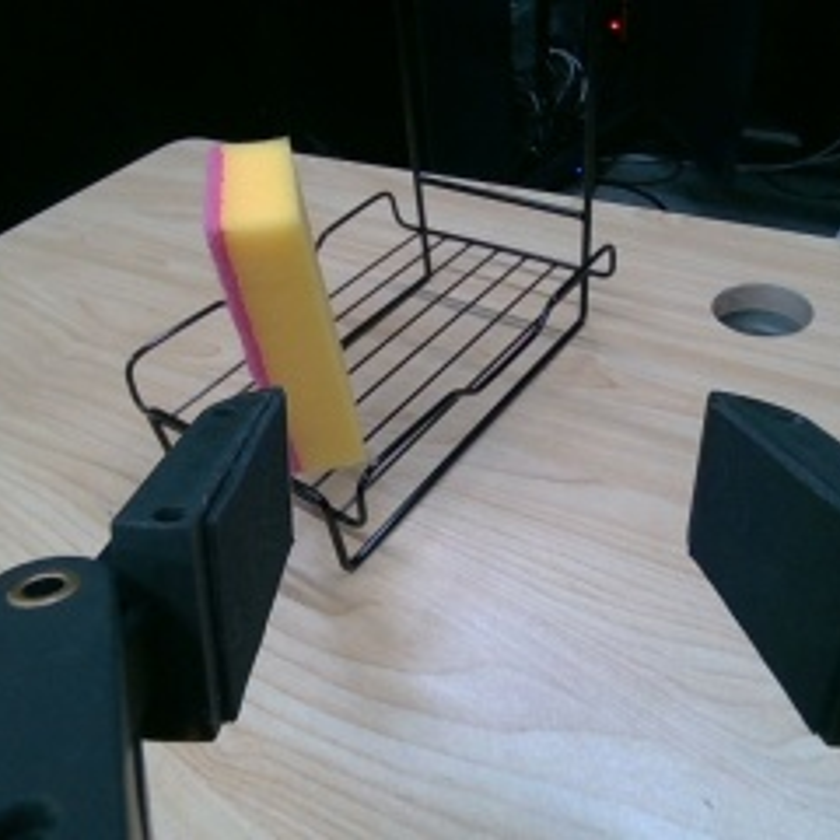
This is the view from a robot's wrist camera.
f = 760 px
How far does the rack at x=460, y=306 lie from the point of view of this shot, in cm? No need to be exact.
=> Looks like 44 centimetres.
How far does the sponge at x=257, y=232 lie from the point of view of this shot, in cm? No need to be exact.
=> Looks like 23 centimetres.
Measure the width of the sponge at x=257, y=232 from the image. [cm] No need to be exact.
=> I'd estimate 3 centimetres.
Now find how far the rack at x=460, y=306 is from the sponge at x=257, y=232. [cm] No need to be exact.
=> About 22 centimetres, straight-line.
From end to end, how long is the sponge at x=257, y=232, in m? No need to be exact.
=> close to 0.12 metres
